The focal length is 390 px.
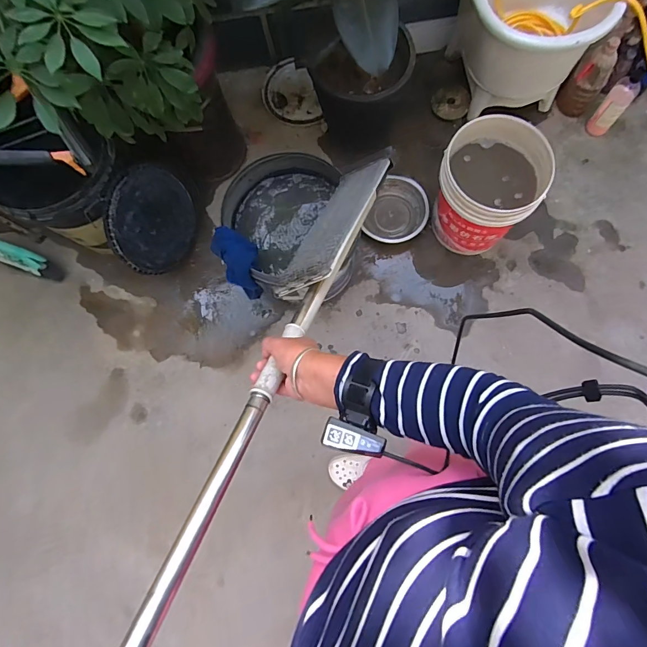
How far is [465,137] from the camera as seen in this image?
110.6 centimetres

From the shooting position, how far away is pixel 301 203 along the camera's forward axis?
114.8 cm

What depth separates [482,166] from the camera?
1167 mm

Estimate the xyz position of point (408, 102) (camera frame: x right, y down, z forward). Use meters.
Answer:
(0.348, -0.877, 1.512)

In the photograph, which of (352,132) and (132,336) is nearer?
(132,336)

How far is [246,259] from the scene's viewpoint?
1032mm

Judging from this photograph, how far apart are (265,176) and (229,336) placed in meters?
0.582

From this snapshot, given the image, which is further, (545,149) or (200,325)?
(200,325)

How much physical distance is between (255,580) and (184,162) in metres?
1.403

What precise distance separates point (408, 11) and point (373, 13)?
722mm

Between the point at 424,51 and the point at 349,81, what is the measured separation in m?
0.509

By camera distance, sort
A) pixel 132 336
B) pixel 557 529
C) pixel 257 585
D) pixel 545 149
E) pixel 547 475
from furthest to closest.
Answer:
pixel 132 336, pixel 257 585, pixel 545 149, pixel 547 475, pixel 557 529

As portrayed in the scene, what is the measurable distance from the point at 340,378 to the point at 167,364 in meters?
1.168

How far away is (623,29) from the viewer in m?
1.280

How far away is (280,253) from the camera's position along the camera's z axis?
1154 mm

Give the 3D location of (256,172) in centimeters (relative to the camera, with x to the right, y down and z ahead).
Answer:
(-18.1, -43.0, 112.9)

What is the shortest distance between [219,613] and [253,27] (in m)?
2.034

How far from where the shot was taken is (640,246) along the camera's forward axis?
53.51 inches

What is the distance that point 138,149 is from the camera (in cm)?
123.3

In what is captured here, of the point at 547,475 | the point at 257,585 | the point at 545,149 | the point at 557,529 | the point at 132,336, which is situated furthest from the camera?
the point at 132,336

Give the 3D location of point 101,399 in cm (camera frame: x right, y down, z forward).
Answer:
(-75.1, 25.8, 143.8)

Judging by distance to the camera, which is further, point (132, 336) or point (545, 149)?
point (132, 336)

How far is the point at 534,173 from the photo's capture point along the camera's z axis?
1113 mm
